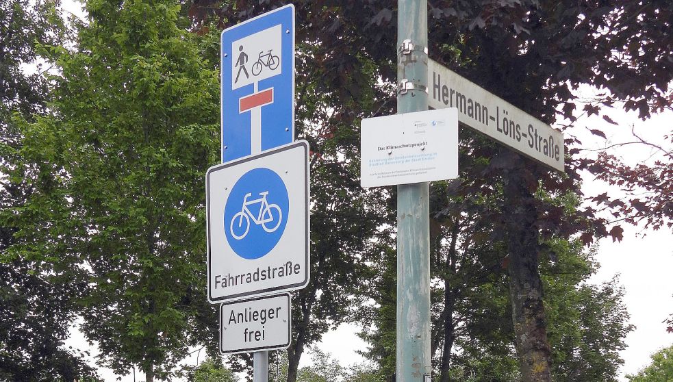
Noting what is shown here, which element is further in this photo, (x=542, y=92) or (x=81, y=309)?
(x=81, y=309)

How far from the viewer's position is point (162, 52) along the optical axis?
21.3 m

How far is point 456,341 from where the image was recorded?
1194 inches

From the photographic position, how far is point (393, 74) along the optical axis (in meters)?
11.3

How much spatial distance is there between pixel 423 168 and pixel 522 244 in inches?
248

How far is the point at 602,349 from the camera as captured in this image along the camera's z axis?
33.8 meters

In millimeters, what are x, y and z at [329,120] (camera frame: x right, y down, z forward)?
(-104, -1067, 13031)

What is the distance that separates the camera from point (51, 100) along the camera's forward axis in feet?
76.3

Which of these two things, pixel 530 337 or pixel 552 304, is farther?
pixel 552 304

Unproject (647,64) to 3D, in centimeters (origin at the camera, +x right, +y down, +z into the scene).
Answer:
(385, -157, 1062)

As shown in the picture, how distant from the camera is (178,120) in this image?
21.1 metres

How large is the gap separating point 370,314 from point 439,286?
2670 millimetres

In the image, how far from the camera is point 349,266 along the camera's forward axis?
91.5ft

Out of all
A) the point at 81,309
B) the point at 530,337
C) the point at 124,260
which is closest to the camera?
the point at 530,337

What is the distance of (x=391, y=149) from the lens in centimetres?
398

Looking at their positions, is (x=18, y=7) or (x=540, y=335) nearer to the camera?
(x=540, y=335)

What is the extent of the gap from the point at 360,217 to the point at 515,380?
28.9 ft

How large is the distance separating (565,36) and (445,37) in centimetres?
143

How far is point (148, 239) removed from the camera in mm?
21266

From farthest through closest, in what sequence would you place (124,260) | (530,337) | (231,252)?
(124,260)
(530,337)
(231,252)

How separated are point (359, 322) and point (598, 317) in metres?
9.94

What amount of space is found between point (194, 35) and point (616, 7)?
1365 cm

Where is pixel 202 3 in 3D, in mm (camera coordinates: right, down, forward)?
(-1837, -2576, 11797)
